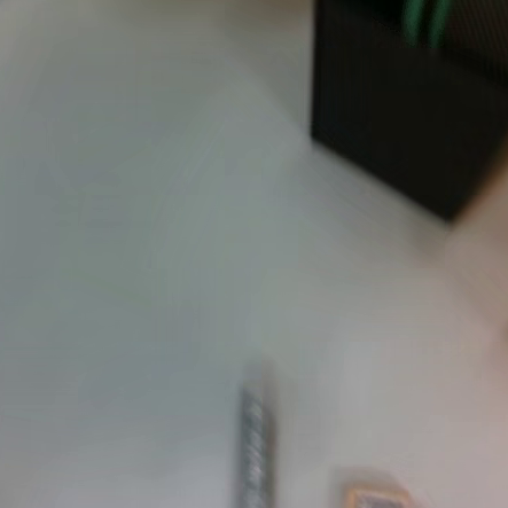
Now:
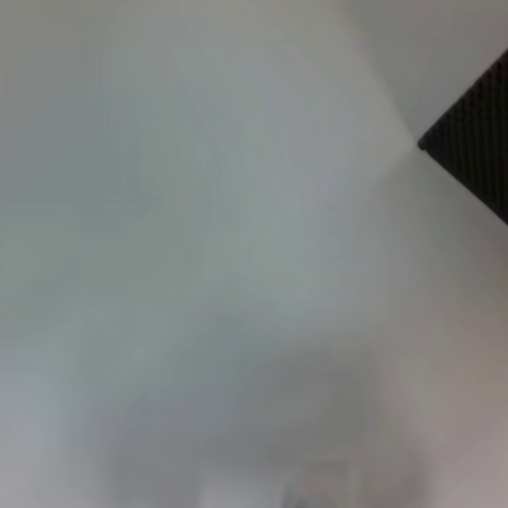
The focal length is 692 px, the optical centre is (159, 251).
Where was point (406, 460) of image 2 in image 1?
[323, 360]
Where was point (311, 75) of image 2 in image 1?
[232, 108]
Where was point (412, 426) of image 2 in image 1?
[325, 336]
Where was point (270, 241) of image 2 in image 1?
[212, 222]
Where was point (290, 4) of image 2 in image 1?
[213, 64]
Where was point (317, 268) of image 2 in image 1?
[247, 236]
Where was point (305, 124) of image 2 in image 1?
[231, 141]
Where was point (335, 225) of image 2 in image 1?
[257, 205]
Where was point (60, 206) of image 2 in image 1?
[66, 218]
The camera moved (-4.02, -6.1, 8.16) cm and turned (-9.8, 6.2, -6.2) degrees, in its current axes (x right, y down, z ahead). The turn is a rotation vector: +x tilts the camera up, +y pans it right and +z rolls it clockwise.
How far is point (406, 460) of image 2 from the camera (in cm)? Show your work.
In image 1: (323, 360)
Lens distortion: small
Without the rotation = (323, 360) rotated by (9.8, -6.2, 6.2) degrees = (238, 252)
Shift in y = 252 - 460 = -208 px
Pixels from centre = 252 - 251 = 1 px
Depth = (focal length * move down - pixels from centre * move ahead) / shift = (692 * (-6.1) - 1 * 8.16) / (-208) = (-4221.2 - 8.16) / (-208) = -4229.36 / (-208) = 20.3 cm
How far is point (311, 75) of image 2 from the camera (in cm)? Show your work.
In image 1: (232, 108)
Lens distortion: small
Without the rotation = (232, 108) rotated by (9.8, -6.2, 6.2) degrees = (181, -14)
Shift in x = 181 - 311 = -130 px
Pixels from centre = 181 - 159 = 22 px
Depth = (focal length * move right - pixels from centre * move ahead) / shift = (692 * (-4.02) - 22 * 8.16) / (-130) = (-2781.84 - 179.52) / (-130) = -2961.36 / (-130) = 22.8 cm
